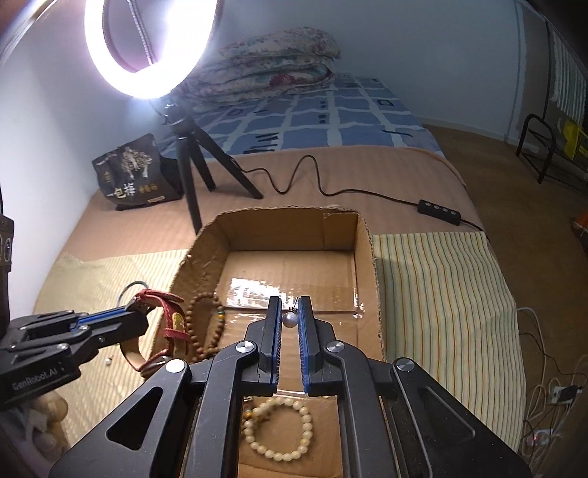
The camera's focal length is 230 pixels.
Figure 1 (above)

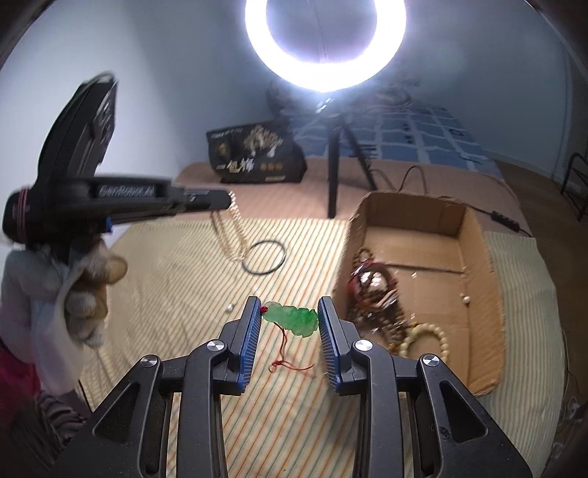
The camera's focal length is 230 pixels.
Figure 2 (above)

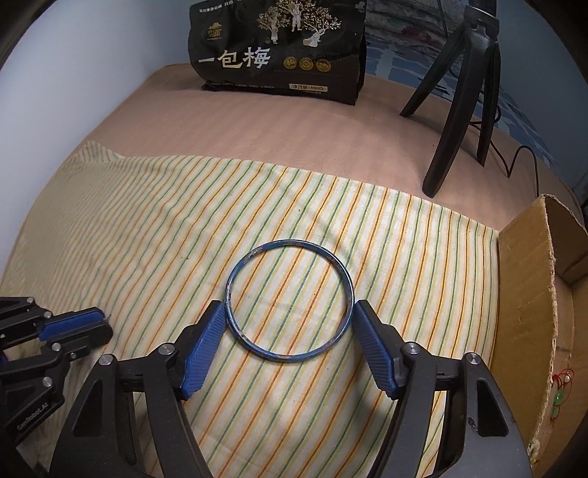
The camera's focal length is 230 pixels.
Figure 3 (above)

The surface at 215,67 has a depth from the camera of 223 millimetres.
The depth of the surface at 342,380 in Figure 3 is 98 millimetres.
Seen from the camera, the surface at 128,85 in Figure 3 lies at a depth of 295 millimetres.
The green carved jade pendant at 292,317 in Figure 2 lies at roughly 114 millimetres from the camera.
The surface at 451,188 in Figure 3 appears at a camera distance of 160 millimetres.
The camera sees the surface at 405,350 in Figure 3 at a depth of 72 millimetres.
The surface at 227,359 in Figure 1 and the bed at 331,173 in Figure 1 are 349 millimetres apart.
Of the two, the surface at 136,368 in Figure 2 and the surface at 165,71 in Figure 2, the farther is the surface at 165,71 in Figure 2.
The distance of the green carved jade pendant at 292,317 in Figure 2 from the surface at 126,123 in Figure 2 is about 689 millimetres.
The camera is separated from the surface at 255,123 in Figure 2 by 430 millimetres.
